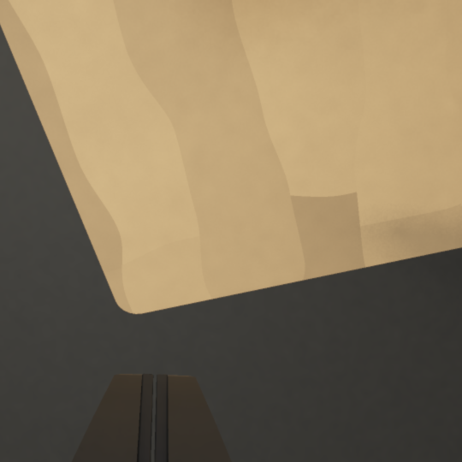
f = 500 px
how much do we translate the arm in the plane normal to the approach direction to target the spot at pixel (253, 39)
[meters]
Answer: 0.037 metres to the right / 0.046 metres up
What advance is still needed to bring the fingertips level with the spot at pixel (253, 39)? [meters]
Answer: about 0.135 metres
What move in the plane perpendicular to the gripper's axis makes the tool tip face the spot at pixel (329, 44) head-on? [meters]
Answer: 0.067 metres to the right / 0.044 metres up
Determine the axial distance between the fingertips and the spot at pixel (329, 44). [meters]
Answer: about 0.134 metres
